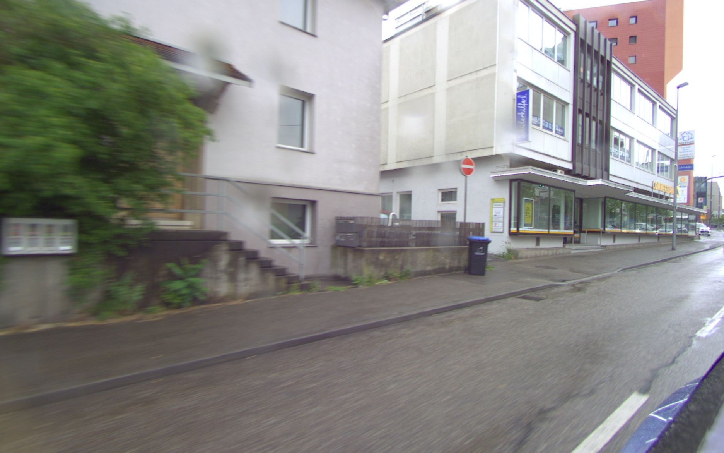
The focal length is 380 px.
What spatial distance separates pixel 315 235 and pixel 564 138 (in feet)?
48.0

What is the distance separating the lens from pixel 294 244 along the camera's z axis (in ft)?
30.2

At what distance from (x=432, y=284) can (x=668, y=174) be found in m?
31.6

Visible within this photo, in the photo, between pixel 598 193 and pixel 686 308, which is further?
pixel 598 193

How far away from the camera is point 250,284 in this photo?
7.06 m

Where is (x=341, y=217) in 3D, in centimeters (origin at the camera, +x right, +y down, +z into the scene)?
(-53, -21, 985)

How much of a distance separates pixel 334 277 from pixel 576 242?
16635mm

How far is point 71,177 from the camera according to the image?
3.91 metres

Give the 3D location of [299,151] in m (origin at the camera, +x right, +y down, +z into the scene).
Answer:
(-1.52, -1.75, 9.32)

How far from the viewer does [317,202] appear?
9.71 metres

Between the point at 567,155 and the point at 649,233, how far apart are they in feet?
48.8

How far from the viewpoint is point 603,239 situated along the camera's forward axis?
22.1 meters

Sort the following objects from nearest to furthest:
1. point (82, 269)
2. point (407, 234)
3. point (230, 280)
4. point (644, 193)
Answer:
point (82, 269) < point (230, 280) < point (407, 234) < point (644, 193)

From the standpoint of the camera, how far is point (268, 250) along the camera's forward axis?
878cm

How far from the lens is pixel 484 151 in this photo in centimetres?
1650

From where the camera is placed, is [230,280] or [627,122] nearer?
[230,280]

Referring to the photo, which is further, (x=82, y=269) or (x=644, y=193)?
(x=644, y=193)

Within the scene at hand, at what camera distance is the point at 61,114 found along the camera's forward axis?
14.1 feet

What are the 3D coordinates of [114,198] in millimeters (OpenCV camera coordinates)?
(-3574, -385, 5466)

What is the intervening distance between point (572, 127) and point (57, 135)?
2080 cm

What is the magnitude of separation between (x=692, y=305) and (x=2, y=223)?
37.1ft

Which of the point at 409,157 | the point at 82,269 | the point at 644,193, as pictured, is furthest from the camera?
the point at 644,193

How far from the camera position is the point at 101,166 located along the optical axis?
5.23 meters
